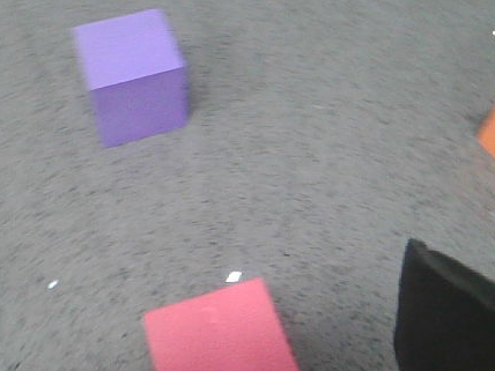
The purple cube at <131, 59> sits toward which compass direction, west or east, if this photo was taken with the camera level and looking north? West.
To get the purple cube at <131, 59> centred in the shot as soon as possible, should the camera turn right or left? Left.
